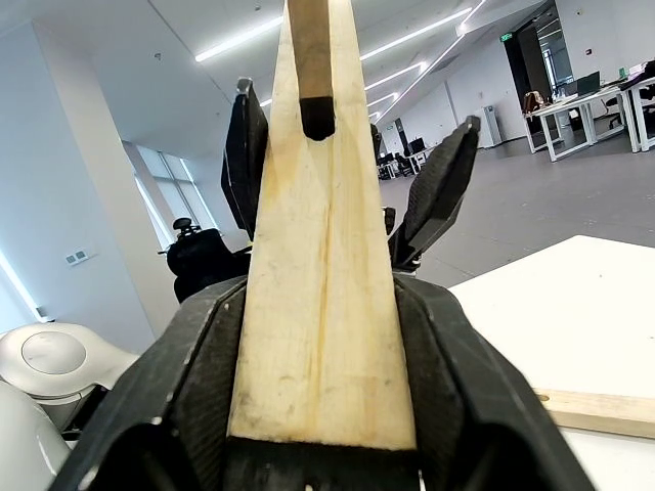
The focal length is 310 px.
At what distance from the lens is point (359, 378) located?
0.235ft

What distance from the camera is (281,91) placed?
4.65 inches

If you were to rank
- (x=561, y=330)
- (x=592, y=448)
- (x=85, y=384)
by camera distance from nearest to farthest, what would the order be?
(x=85, y=384) < (x=592, y=448) < (x=561, y=330)

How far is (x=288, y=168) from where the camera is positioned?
105 mm

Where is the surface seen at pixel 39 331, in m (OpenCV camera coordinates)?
(-0.215, 0.050, 0.234)

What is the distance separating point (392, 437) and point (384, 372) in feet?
0.042

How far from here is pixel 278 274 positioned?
8.7cm

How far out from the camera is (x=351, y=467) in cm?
6.4

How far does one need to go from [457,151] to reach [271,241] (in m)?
0.087

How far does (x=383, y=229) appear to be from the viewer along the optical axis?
0.090m

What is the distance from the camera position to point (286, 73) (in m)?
0.122

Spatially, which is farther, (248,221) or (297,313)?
(248,221)

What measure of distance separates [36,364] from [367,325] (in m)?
0.261

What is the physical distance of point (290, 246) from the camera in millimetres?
92

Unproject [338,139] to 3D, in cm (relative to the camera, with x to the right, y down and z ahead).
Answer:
(0.5, -4.3, 10.7)

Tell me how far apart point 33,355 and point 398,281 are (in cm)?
27.0

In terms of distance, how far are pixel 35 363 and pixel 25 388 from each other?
0.018 meters

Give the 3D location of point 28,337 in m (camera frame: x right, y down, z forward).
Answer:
(-0.217, 0.052, 0.226)

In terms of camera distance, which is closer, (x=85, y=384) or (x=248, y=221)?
(x=248, y=221)

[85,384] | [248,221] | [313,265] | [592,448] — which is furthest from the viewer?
[592,448]

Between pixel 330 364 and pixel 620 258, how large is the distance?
700 millimetres

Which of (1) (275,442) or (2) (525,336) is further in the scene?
(2) (525,336)

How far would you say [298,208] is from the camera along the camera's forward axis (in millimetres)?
98
